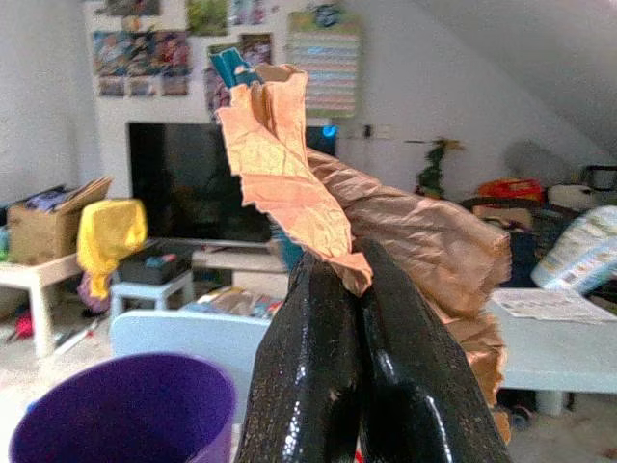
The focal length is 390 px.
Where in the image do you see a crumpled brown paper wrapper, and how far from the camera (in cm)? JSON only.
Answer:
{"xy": [386, 227], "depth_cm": 11.7}

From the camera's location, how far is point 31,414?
506 millimetres

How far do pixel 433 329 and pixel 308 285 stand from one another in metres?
0.022

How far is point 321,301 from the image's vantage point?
65mm

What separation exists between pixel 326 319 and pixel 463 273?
2.46 inches

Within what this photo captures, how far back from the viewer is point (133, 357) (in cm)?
64.3

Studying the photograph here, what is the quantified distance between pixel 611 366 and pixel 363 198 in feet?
3.594

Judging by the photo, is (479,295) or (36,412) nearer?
(479,295)

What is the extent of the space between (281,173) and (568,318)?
129.0 centimetres

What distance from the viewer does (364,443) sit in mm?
65

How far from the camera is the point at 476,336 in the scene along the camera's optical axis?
109 mm

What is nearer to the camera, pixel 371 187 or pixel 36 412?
pixel 371 187

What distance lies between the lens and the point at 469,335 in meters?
0.110

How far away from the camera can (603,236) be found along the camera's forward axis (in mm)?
1304

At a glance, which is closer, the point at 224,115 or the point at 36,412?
the point at 224,115

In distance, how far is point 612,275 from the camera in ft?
4.027

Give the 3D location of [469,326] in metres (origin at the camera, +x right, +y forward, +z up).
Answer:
(0.046, 0.109, -0.028)

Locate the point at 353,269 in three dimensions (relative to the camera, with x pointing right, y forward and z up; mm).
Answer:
(9, 71, -8)
